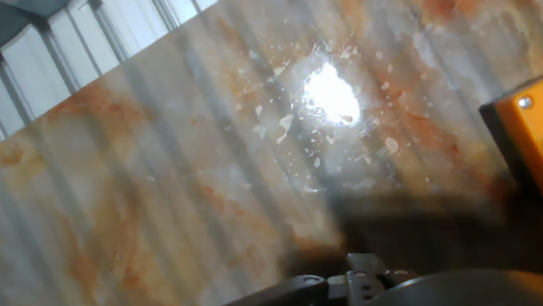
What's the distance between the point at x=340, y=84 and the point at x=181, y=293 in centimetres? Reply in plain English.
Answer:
The distance separating the point at x=340, y=84 and the point at x=181, y=293 is roughly 19.7 centimetres.
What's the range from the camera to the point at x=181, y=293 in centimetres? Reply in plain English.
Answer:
The distance from the camera to the point at x=181, y=293 is 35.8 centimetres.
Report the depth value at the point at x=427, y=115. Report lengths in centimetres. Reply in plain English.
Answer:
The distance from the camera to the point at x=427, y=115 comes out to 33.5 centimetres.
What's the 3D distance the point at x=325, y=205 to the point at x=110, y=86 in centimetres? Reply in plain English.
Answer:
The point at x=110, y=86 lies at a distance from the point at x=325, y=205 of about 18.7 centimetres.
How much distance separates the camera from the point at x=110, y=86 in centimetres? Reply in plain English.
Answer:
In camera coordinates, the point at x=110, y=86 has a depth of 36.4 centimetres.
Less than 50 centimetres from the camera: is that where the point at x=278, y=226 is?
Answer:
yes
